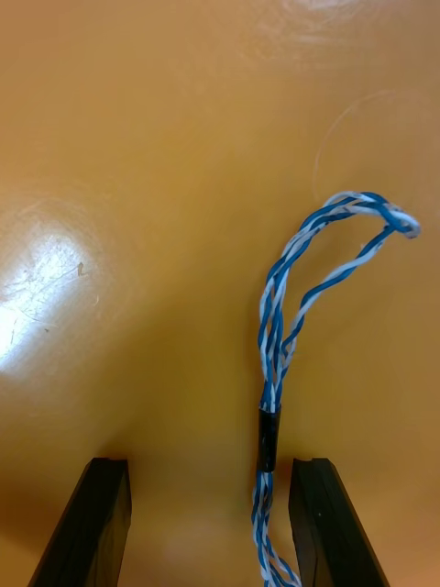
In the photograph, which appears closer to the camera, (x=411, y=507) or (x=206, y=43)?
(x=206, y=43)

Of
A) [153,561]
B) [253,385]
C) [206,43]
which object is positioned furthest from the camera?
[153,561]

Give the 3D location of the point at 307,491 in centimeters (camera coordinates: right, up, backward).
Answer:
(2.4, -5.0, -9.0)

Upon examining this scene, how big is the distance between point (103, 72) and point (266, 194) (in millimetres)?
42

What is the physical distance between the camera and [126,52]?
0.233 feet

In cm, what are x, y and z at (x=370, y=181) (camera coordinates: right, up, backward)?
(3.5, 2.5, -8.0)

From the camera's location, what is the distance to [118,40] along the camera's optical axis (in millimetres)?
70

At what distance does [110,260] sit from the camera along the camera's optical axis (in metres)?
0.08

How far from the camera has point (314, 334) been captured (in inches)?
3.60

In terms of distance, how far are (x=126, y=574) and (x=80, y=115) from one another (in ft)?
0.45

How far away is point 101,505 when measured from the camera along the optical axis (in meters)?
0.09

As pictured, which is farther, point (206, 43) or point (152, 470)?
point (152, 470)

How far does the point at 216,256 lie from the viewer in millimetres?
85

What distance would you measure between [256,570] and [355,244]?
11.1cm

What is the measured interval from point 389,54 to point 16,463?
0.14 meters

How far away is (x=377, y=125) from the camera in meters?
0.08

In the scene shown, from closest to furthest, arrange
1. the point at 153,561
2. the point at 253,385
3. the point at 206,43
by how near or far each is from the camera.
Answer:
the point at 206,43 → the point at 253,385 → the point at 153,561

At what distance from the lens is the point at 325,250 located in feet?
0.28

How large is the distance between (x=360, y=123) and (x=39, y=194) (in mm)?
71

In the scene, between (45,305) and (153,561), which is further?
(153,561)

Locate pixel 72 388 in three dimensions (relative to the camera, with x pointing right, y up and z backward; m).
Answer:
(-0.037, -0.025, -0.095)

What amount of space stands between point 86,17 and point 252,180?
0.04 m

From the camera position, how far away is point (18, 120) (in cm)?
7.4
